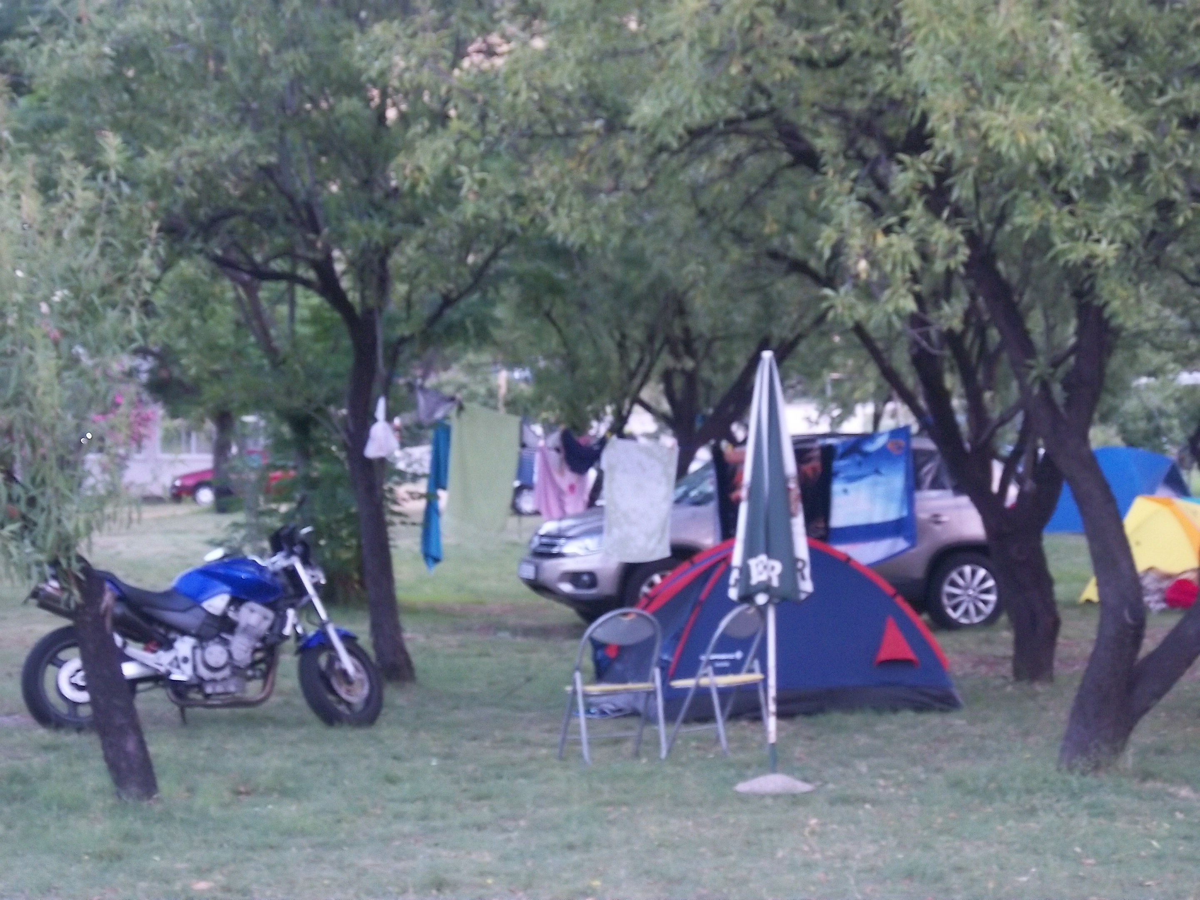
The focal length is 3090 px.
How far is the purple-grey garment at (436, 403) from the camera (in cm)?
2060.0
